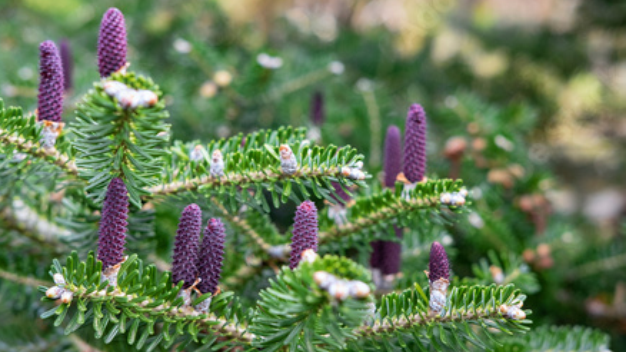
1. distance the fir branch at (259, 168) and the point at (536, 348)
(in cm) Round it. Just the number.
25
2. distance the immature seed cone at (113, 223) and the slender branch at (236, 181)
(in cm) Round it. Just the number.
8
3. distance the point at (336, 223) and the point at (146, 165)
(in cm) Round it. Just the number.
14
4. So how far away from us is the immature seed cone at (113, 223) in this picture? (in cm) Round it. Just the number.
41
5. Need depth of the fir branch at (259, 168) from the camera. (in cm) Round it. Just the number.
44
